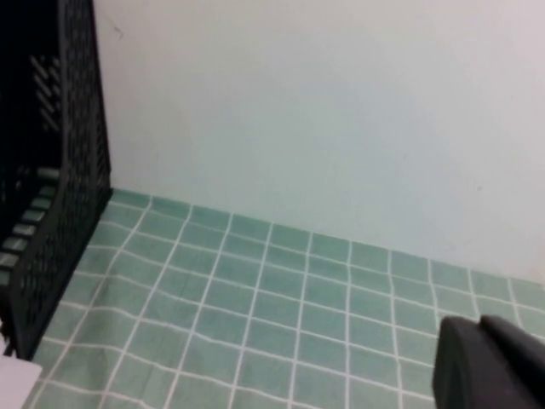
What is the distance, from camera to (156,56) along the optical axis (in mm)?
502

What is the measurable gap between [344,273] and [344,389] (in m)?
0.146

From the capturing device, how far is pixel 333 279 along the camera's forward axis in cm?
54.9

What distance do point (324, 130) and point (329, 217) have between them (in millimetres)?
112

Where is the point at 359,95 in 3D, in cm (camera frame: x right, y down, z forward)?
(9.0, -11.1, 49.8)

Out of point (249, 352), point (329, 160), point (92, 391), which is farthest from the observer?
point (329, 160)

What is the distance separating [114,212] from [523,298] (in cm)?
46.6

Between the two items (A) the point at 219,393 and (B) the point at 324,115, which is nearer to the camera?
(A) the point at 219,393

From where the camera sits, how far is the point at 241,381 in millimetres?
429

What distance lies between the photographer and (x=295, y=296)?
518mm

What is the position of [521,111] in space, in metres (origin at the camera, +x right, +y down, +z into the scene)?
(0.239, -0.094, 0.487)

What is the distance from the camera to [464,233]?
22.82 inches

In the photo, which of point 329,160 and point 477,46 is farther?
point 329,160

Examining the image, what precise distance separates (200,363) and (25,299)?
147mm

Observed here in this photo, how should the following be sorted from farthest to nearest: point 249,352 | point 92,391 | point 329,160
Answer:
1. point 329,160
2. point 249,352
3. point 92,391

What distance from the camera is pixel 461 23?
447 millimetres

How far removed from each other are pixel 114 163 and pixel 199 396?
291 mm

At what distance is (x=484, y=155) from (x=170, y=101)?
1.053ft

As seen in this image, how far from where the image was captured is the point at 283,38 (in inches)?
18.68

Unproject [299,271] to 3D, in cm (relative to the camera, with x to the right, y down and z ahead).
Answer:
(3.5, 6.4, 54.8)

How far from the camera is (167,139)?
0.557 metres

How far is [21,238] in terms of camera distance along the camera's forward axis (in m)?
0.507

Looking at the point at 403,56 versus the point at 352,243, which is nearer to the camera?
the point at 403,56
